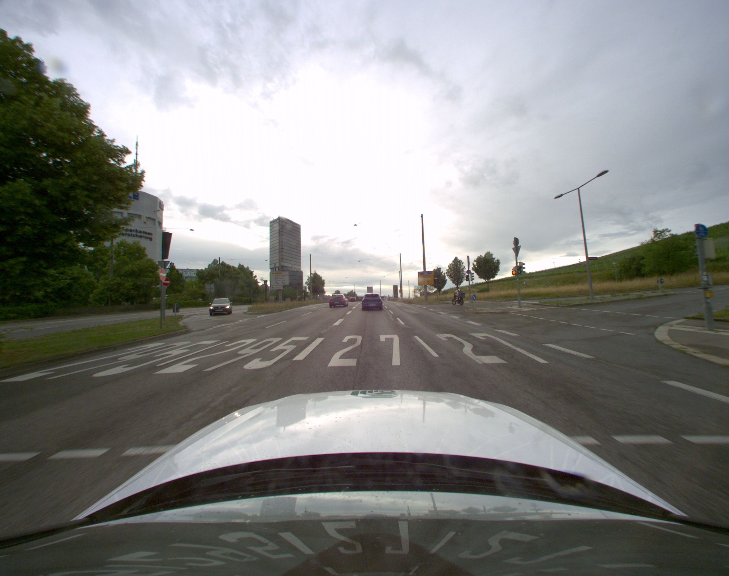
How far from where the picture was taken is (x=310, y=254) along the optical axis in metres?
66.7

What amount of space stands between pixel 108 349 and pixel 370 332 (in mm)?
8337

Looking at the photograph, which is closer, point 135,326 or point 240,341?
point 240,341

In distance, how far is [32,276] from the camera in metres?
8.70

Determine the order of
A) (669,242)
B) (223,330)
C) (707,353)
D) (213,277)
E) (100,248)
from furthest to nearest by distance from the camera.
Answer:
(213,277), (669,242), (223,330), (100,248), (707,353)

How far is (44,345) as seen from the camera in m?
9.99

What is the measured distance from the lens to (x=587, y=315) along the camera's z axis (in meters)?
12.6

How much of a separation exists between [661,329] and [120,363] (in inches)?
609

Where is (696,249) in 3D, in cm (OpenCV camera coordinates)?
(3320, -366, 2770)

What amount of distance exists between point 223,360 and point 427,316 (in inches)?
447

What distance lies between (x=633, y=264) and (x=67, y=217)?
59813 mm

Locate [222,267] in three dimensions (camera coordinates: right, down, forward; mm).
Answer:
(-35751, -4489, 66490)

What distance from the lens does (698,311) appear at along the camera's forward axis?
10.5m

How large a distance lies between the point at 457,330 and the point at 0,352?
1443cm

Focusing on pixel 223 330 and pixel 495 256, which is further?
pixel 495 256

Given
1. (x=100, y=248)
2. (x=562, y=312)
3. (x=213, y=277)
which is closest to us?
(x=100, y=248)

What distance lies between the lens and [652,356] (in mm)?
5891

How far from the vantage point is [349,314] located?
1904 centimetres

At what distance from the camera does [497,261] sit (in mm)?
35883

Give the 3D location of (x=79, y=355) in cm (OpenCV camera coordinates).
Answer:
(-818, 192, 769)

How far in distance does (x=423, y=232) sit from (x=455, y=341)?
29612 mm

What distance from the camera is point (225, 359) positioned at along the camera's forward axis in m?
6.61
